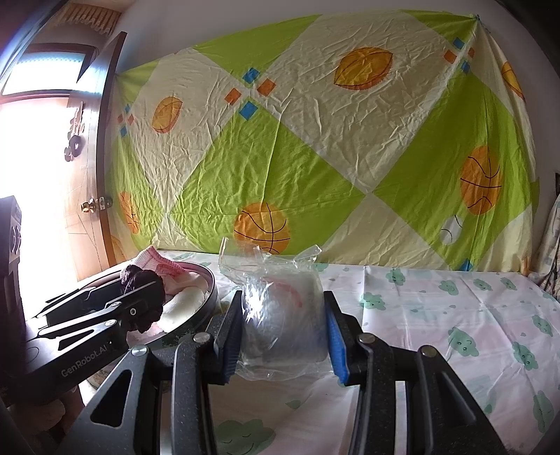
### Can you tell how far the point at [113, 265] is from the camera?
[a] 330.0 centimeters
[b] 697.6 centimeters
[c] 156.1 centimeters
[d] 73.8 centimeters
[d]

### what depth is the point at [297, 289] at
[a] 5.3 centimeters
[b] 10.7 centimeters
[b]

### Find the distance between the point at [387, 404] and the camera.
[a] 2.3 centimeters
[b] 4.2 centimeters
[b]

